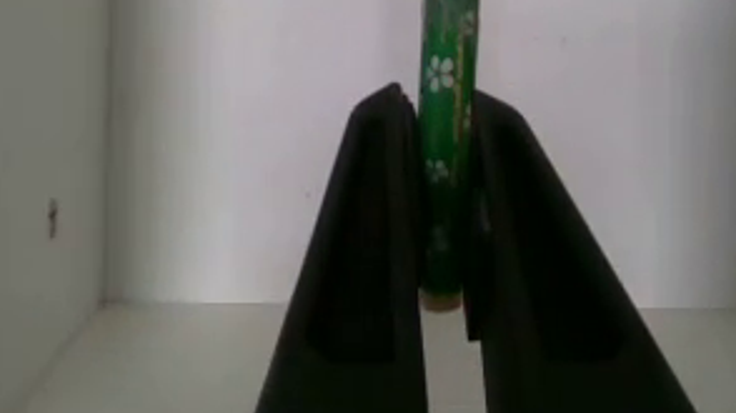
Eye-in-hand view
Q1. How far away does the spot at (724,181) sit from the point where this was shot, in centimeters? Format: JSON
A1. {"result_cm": 27.4}

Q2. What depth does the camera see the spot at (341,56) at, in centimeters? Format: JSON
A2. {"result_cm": 25.9}

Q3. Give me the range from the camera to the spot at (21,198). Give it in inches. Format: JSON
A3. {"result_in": 7.1}

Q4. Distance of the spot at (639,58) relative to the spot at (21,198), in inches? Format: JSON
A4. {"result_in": 7.6}

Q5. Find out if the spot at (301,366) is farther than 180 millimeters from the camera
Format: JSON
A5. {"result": false}

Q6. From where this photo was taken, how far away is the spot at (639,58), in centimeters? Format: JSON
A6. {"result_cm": 26.6}

